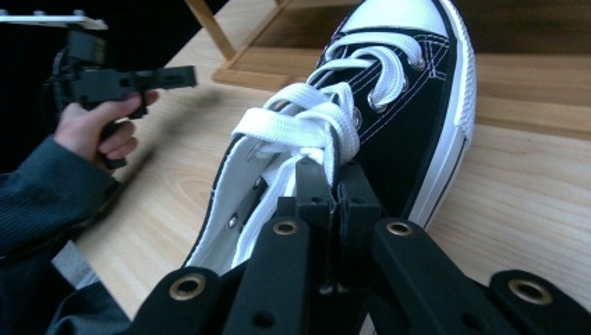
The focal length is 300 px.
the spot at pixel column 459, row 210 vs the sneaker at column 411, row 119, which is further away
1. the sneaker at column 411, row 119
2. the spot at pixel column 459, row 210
2. the spot at pixel column 459, row 210
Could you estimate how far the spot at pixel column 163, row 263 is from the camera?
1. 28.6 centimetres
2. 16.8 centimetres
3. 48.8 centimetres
1. 28.6 centimetres
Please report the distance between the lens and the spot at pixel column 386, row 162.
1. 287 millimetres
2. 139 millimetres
2. 139 millimetres
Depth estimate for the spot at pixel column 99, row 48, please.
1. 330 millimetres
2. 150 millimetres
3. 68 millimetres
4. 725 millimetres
1. 330 millimetres
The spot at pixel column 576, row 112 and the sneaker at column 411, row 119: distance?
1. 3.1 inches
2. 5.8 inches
2. 5.8 inches
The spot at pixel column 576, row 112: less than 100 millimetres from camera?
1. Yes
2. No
2. No
